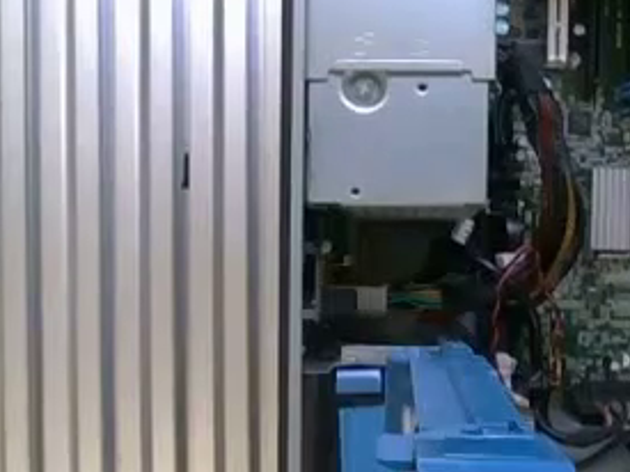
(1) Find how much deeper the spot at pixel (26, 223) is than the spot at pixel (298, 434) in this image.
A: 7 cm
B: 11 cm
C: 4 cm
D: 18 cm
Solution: D
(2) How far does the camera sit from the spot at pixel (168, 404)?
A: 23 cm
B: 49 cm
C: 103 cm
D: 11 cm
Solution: B
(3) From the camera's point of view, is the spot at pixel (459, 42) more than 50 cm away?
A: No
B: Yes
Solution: A
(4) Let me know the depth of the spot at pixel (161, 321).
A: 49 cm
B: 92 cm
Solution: A
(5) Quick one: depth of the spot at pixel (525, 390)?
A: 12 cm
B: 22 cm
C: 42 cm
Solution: C
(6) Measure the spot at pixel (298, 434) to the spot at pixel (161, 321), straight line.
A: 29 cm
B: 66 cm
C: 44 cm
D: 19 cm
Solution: D
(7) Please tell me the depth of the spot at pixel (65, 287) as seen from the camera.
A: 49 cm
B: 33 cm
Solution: A
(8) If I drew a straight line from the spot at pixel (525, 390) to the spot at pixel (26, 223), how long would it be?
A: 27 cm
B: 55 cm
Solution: A
